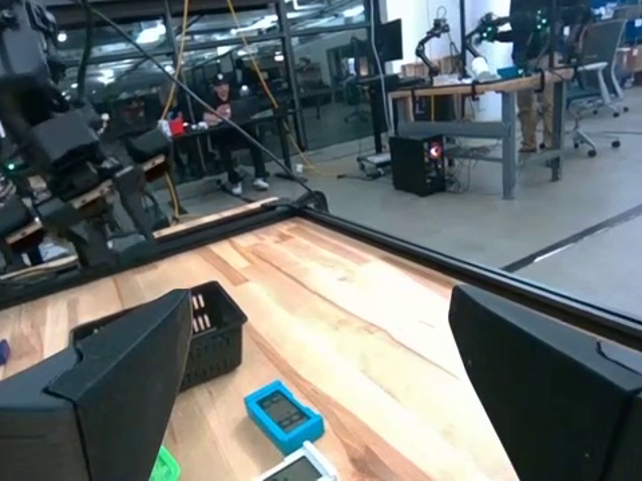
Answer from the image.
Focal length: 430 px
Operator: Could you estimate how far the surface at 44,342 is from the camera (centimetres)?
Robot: 51.6 centimetres
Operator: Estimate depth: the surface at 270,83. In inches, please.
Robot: 174.1 inches
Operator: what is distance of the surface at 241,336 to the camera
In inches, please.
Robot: 15.9 inches
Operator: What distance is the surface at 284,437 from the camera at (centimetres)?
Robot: 31.2 centimetres
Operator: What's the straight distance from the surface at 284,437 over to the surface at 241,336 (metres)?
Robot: 0.116 metres
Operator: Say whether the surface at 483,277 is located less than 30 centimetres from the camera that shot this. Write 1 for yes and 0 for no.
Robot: 0
